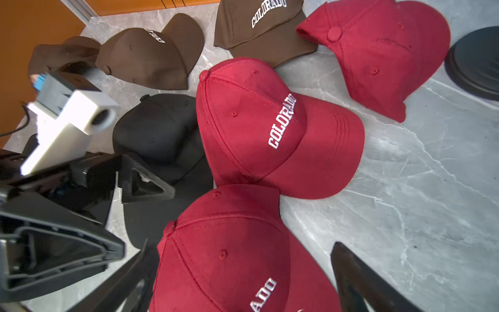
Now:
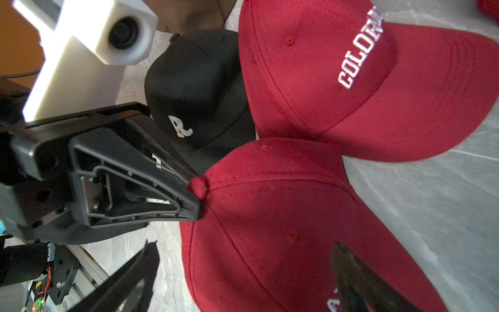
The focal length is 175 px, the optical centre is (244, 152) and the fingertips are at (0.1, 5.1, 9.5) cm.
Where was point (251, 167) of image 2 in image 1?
[209, 210]
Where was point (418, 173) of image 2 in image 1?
[326, 206]
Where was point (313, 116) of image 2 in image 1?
[254, 167]
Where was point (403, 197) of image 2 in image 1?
[317, 225]
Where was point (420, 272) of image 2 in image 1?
[329, 284]
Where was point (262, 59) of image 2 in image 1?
[214, 125]
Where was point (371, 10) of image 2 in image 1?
[287, 97]
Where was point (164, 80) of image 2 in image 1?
[133, 134]
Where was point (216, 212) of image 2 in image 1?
[177, 243]
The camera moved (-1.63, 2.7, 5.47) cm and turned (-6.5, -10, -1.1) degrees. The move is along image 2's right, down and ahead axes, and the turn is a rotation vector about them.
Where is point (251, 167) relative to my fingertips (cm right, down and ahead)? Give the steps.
Same point in image 1: (209, 210)
Lens distortion: small, but non-square pixels can throw off triangulation
Estimated depth ≈ 12.0 cm
Right of the camera = (x − centre x) × depth / focal length = (251 − 244) × 12.0 / 175 = 0.5 cm
Down from the camera = (y − centre y) × depth / focal length = (167 − 152) × 12.0 / 175 = 1.0 cm
From the fingertips = (right, down, depth) − fingertips = (0.5, 1.0, 12.0) − (0.1, 5.1, 9.5) = (0.4, -4.1, 2.5) cm
Would closing now pinch that exact spot? no
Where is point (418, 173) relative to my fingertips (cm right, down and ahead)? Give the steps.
Same point in image 1: (326, 206)
Lens distortion: small
With the camera's turn undone = (326, 206) rotated by (6.5, 10, 1.1) degrees = (363, 191)
Shift in x = 363 − 418 = -55 px
Pixels from centre = 363 − 244 = 119 px
Depth = (focal length × move right − pixels from centre × move ahead) / shift = (175 × (-1.63) − 119 × 5.47) / (-55) = (-285.25 − 650.93) / (-55) = -936.18 / (-55) = 17.0 cm
Right of the camera ≈ 17.0 cm
Down from the camera ≈ 1.9 cm
From the fingertips = (right, down, depth) − fingertips = (17.0, 1.9, 17.0) − (0.1, 5.1, 9.5) = (16.9, -3.2, 7.5) cm
Would closing now pinch that exact spot? no
